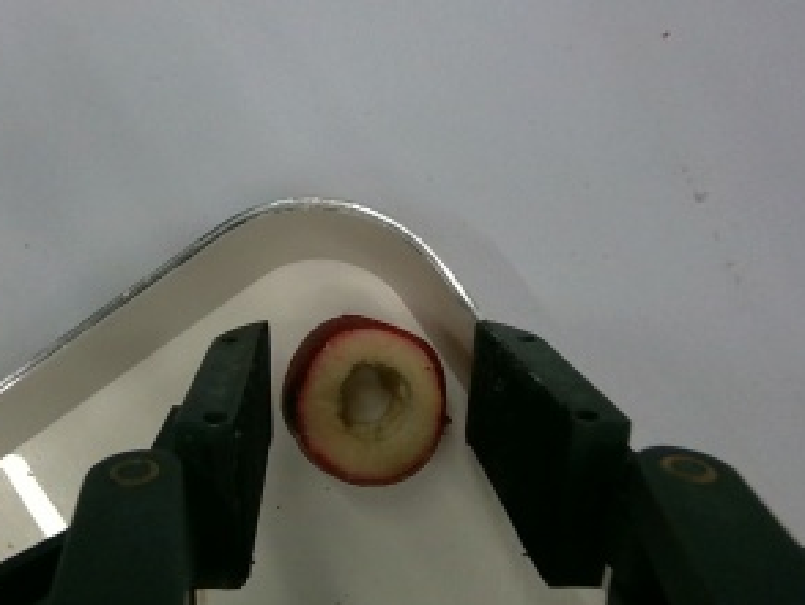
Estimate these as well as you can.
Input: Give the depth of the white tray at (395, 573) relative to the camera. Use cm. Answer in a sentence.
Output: From the lens, the white tray at (395, 573) is about 11.9 centimeters away.
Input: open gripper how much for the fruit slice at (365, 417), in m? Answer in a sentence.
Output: Side to side, the width of the fruit slice at (365, 417) is about 0.029 meters.
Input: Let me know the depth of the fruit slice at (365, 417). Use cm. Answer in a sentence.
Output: Seen from the camera, the fruit slice at (365, 417) lies at a depth of 11.0 centimeters.
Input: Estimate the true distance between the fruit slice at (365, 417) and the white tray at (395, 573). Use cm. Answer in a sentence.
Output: A string stretched from the fruit slice at (365, 417) to the white tray at (395, 573) would measure 3.4 centimeters.
